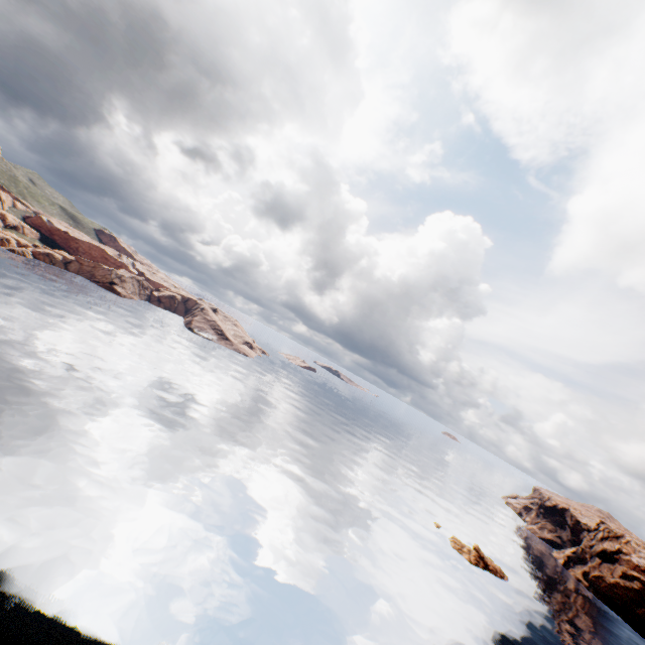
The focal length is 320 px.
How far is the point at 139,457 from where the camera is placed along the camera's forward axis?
36125mm

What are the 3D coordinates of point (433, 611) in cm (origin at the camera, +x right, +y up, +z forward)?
(1283, -3327, 3716)

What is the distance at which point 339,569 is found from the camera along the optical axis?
35.4 metres

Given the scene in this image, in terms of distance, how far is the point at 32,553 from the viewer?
828 inches

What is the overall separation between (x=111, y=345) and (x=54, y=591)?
54.3 m

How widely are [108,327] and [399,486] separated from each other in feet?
256

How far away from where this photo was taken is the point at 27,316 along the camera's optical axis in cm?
5725

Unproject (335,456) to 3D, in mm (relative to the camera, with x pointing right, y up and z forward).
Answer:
(2815, -29838, 72062)

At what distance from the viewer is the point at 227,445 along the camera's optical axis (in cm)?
4962

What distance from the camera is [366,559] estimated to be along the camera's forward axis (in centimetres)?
3994

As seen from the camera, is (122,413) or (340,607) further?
(122,413)

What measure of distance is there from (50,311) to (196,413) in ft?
130

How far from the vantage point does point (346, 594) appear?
3244 cm

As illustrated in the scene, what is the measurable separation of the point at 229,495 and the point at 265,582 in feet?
37.3

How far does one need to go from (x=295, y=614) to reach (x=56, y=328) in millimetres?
61336

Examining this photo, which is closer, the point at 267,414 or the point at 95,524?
the point at 95,524

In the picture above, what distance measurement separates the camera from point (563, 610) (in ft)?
185

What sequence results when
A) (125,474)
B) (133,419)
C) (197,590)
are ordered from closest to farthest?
(197,590)
(125,474)
(133,419)

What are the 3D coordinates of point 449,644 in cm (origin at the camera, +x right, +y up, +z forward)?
(1314, -3320, 3325)

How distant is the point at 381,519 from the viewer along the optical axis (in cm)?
5319

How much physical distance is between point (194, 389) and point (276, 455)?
2270 centimetres

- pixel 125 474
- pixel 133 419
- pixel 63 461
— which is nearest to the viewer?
pixel 63 461

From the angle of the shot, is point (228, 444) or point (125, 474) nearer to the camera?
point (125, 474)
